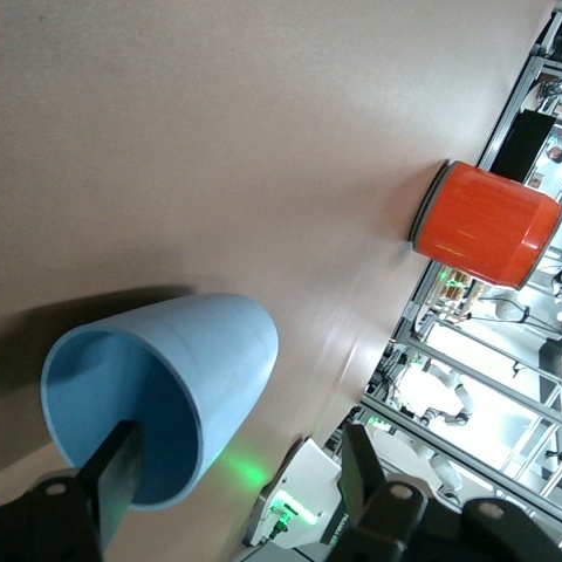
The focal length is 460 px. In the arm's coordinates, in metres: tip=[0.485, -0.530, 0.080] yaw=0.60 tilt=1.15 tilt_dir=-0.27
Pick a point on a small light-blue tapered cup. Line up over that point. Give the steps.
Small light-blue tapered cup: at (182, 365)
Where the gripper would land: (210, 435)
Offset right in the image ~ 0.008 m (as if seen from straight overhead; perspective puts the point's pixel left of the landing spot)
Offset up in the image ~ 0.025 m
Image right, in the arm's axes = (cos(yaw), sin(yaw)) = (cos(0.60), sin(0.60)) = (0.825, 0.565)
Image up, in the arm's axes = (-sin(yaw), cos(yaw)) = (-0.565, 0.825)
Move = offset right * image right + offset up * image up = 0.008 * (0.825, 0.565) + 0.025 * (-0.565, 0.825) = (-0.008, 0.025) m
Goal = tip + move = (0.485, -0.530) + (-0.008, 0.025) = (0.477, -0.505) m
Length of the move = sqrt((-0.008)**2 + 0.025**2) = 0.026 m
Lined up to begin with (within 0.02 m)? 0.026 >= 0.02, so no
